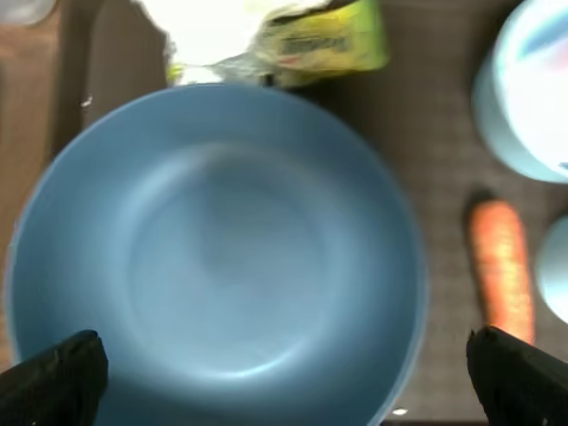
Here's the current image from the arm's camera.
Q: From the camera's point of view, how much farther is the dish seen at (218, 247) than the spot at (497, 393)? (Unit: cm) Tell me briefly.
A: The extra depth of the dish seen at (218, 247) over the spot at (497, 393) is 14.7cm.
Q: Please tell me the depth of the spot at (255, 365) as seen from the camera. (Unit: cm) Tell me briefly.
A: The estimated depth of the spot at (255, 365) from the camera is 22.6cm.
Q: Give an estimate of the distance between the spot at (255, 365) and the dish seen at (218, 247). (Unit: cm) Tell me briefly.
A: Straight-line distance, the spot at (255, 365) to the dish seen at (218, 247): 7.3cm.
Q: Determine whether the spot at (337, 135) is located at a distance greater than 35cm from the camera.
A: Nope
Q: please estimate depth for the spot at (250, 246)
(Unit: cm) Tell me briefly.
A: The spot at (250, 246) has a depth from the camera of 23.4cm.
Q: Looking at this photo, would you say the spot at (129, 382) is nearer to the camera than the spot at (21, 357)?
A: Nope
